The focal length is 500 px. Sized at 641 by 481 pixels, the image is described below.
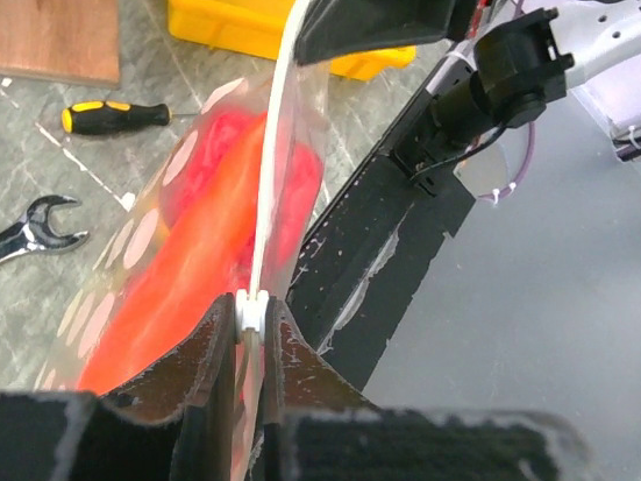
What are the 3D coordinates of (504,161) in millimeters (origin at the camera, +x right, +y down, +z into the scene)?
(223, -96, 635)

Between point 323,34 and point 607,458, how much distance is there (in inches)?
23.60

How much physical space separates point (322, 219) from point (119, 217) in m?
0.189

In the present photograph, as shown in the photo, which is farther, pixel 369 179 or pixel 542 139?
pixel 542 139

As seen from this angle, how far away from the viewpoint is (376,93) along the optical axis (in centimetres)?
55.8

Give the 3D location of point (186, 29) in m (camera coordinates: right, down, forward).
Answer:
(-0.117, -0.184, 0.430)

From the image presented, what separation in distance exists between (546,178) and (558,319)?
0.598ft

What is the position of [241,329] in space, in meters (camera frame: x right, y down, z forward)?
(-0.019, 0.021, 0.120)

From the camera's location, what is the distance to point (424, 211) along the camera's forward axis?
0.539 meters

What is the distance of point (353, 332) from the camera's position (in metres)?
0.451

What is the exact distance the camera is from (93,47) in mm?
392

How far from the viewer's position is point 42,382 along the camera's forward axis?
0.316 metres

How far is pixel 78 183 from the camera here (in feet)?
1.202

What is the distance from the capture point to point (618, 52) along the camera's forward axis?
0.448 metres

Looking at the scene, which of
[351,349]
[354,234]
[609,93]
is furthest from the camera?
[609,93]

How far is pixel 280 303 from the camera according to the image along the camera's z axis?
135mm

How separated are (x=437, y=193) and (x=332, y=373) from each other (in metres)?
0.488

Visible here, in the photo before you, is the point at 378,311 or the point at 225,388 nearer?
the point at 225,388

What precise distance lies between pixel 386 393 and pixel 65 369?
0.270 m

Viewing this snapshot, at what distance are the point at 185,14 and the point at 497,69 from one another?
0.283 m

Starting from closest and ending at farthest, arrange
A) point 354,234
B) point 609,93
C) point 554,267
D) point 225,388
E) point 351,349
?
1. point 225,388
2. point 351,349
3. point 354,234
4. point 554,267
5. point 609,93

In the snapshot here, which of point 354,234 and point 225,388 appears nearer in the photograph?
point 225,388

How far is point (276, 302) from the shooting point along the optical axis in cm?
13.5
